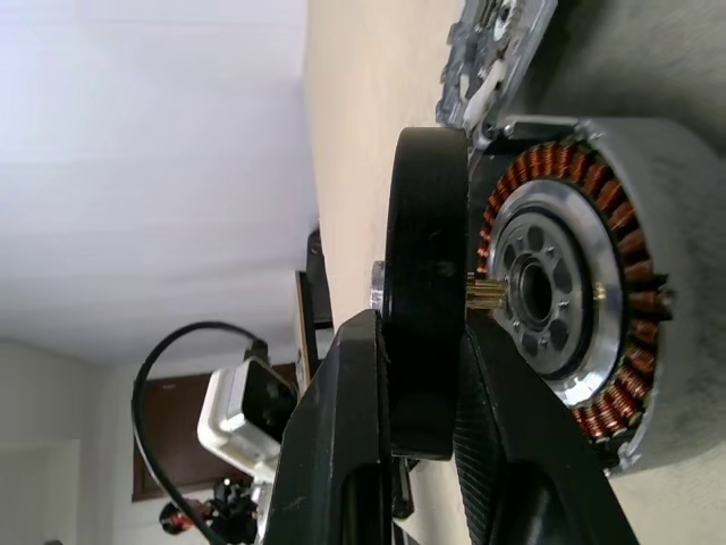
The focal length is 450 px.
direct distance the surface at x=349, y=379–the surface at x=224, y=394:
16 cm
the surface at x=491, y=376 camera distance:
7 cm
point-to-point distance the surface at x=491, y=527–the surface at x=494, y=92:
13 cm
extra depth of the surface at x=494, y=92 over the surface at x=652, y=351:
6 cm
